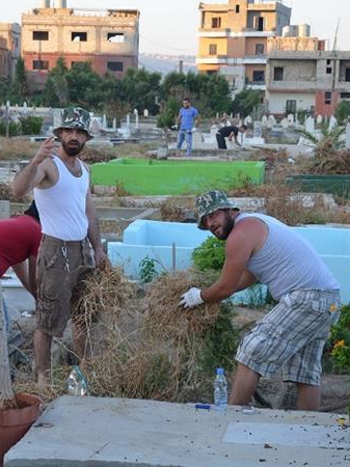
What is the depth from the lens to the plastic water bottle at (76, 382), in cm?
496.1
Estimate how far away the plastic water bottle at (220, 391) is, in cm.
468.0
